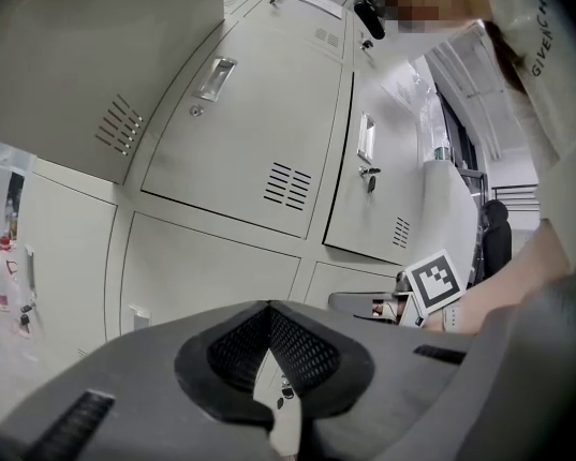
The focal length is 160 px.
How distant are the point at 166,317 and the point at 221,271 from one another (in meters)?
0.120

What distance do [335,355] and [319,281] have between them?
22.8 cm

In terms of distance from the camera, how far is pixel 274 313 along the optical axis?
97 mm

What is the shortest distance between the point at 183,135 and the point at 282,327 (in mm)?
263

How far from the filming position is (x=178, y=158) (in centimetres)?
18.6

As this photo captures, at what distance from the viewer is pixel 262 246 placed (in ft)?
0.785

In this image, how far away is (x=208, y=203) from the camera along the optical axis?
20.7 cm

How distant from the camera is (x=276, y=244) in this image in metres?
0.247

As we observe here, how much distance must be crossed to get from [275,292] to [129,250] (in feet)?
0.760

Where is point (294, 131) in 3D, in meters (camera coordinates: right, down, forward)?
(0.014, -0.165, 0.243)

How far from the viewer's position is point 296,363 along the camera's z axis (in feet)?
0.243

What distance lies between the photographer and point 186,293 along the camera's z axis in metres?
0.205

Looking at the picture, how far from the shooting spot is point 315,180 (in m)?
0.263

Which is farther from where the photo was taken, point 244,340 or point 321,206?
point 321,206

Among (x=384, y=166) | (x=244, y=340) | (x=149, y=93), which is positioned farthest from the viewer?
(x=384, y=166)

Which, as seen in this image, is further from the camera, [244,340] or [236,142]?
[236,142]

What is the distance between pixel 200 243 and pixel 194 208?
0.167 ft

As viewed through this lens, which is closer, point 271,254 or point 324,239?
point 271,254

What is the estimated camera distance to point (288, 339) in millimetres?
83

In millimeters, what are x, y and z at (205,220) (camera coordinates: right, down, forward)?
(-115, -13, 208)

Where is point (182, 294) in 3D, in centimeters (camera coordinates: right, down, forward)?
(-15.2, 9.7, 20.3)

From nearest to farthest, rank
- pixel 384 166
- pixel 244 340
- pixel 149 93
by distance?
1. pixel 244 340
2. pixel 149 93
3. pixel 384 166

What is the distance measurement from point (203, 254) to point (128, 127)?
0.212 m
